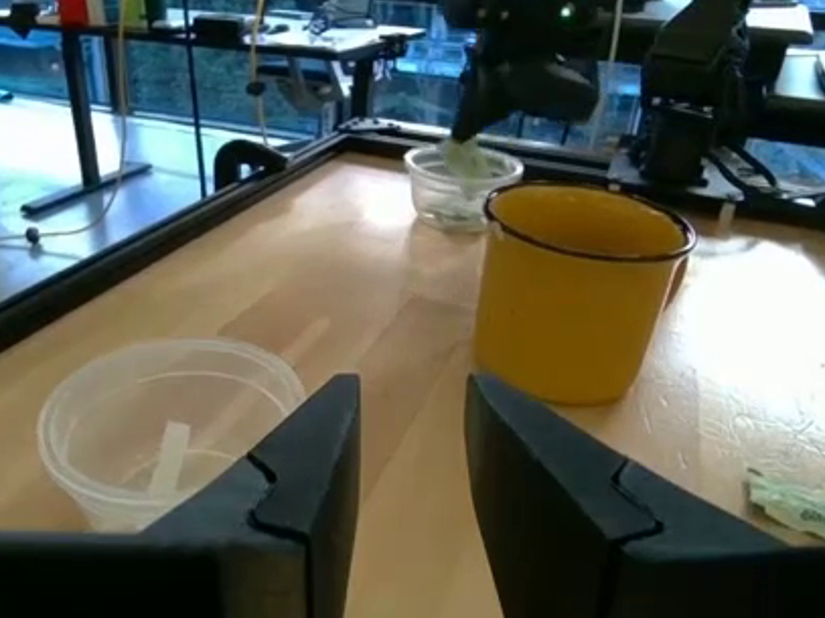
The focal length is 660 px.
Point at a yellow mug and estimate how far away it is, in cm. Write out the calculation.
Location: (580, 341)
Edges: (480, 286), (664, 302)
Span in pixels = √((664 − 480)² + (302 − 286)²) = 185 px
True span ≈ 9.5 cm
Distance from the camera = focal length × true span / span in pixels = 660 × 9.5 / 185 = 33.9 cm
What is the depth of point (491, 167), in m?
0.623
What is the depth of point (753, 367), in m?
0.409
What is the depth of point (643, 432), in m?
0.351
